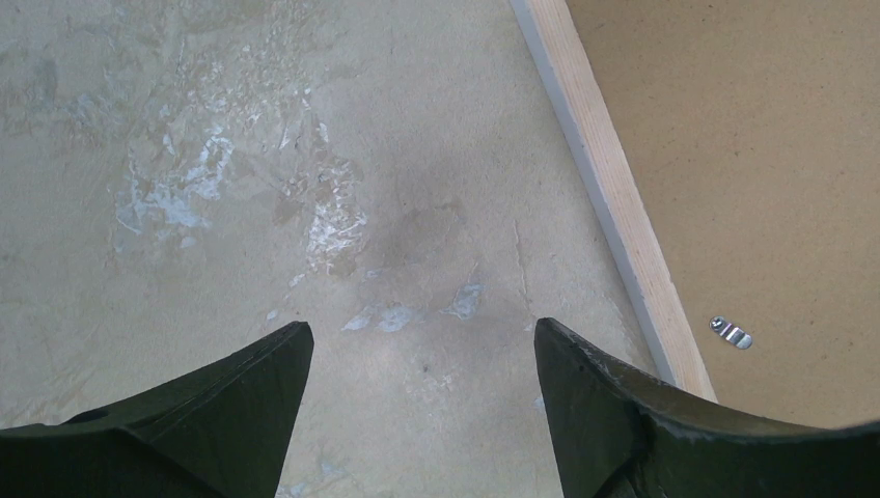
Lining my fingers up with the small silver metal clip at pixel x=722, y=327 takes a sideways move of 13.9 centimeters to the right.
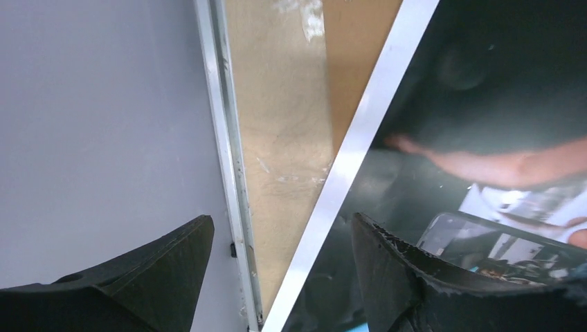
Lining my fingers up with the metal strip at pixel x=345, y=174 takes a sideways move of 4.0 centimeters to the right.
